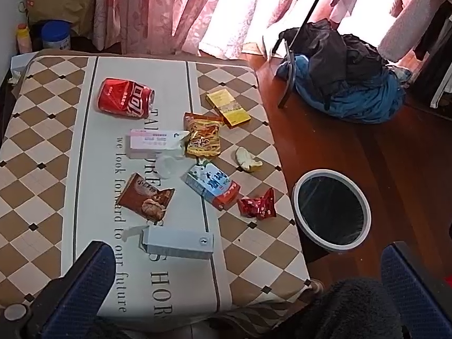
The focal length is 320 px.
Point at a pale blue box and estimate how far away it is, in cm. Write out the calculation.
Position in the image: (178, 244)
Endpoints: (141, 238), (214, 247)
Size in pixels = √((214 − 141)² + (247 − 238)²) = 74 px
Real size ≈ 11.6 cm
Distance from the camera = focal length × real size ÷ size in pixels = 320 × 11.6 ÷ 74 = 50.2 cm
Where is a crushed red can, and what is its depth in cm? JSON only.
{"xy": [126, 103], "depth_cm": 59.7}
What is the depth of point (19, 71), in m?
0.99
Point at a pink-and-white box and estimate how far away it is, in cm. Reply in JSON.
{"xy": [152, 143], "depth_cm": 57.1}
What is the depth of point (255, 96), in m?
0.78
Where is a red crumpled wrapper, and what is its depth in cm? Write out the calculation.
Position in the image: (258, 206)
Endpoints: (240, 210), (275, 201)
Size in pixels = √((275 − 240)² + (210 − 201)²) = 36 px
Real size ≈ 6.6 cm
Distance from the camera = focal length × real size ÷ size in pixels = 320 × 6.6 ÷ 36 = 58.7 cm
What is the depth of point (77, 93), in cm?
62.6
